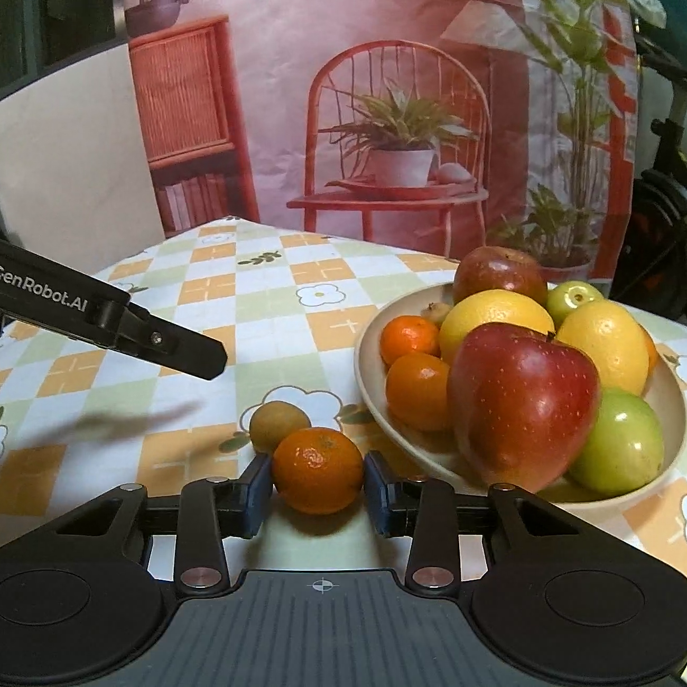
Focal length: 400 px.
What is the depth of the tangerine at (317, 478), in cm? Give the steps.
True size ≈ 3.0 cm
Endpoints: (317, 427), (317, 514)
Size in pixels = 514 − 427 = 87 px
Depth = focal length × true size ÷ size in pixels = 400 × 3.0 ÷ 87 = 13.8 cm
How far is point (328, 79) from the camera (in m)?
0.63
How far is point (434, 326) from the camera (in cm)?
22.1
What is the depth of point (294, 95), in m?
0.64
